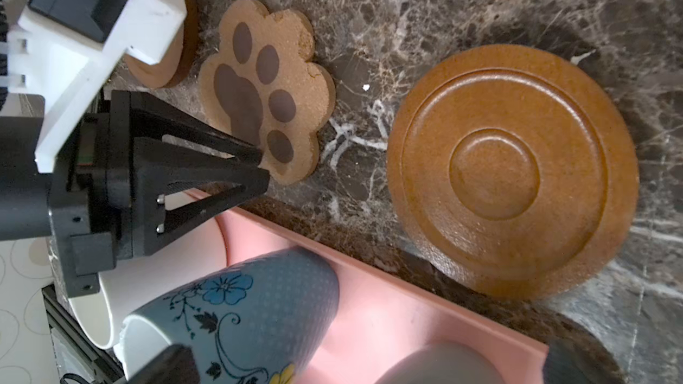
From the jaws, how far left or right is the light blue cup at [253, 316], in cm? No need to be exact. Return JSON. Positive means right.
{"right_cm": -6}

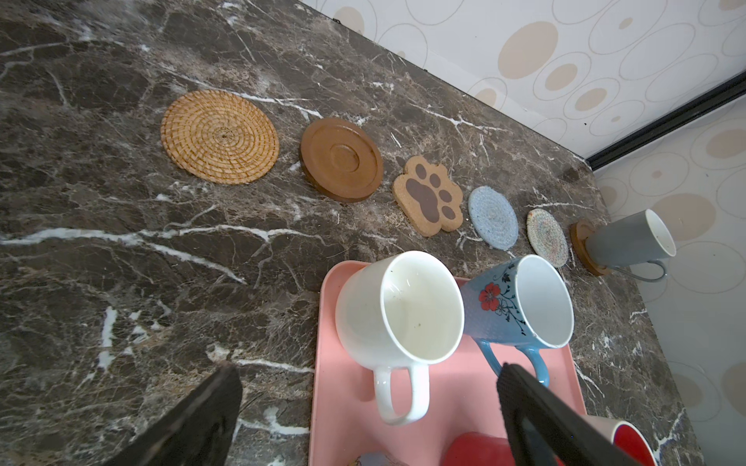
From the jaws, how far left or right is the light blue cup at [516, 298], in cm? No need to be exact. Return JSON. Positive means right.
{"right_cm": 13}

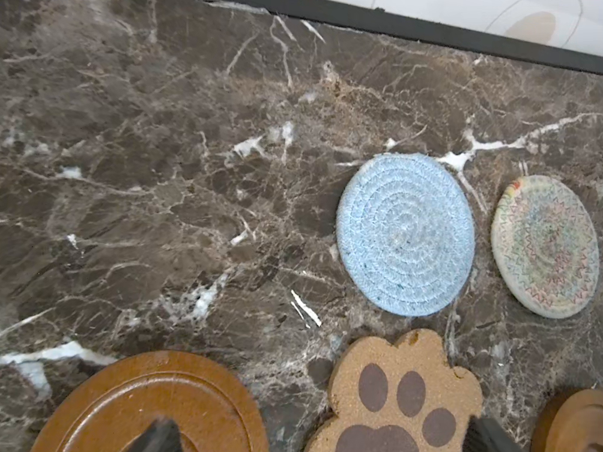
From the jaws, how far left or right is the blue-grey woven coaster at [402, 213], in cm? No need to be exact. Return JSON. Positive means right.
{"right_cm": 6}

